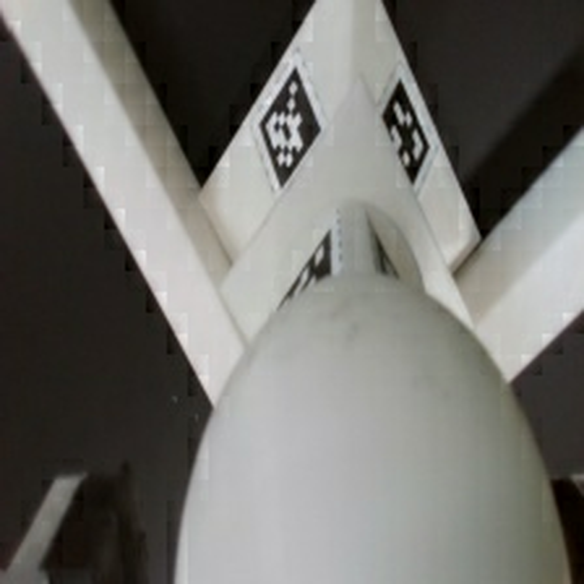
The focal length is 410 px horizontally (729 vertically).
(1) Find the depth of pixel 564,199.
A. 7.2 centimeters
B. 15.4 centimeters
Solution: B. 15.4 centimeters
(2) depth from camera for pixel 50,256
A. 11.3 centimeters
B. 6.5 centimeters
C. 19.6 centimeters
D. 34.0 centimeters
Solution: C. 19.6 centimeters
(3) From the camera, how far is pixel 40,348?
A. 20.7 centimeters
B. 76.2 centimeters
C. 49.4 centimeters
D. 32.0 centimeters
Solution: A. 20.7 centimeters
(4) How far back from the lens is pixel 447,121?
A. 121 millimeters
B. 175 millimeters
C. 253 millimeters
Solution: B. 175 millimeters
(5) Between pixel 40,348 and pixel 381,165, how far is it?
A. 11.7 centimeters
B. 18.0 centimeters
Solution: B. 18.0 centimeters
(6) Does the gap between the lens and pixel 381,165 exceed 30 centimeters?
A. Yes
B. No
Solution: B. No
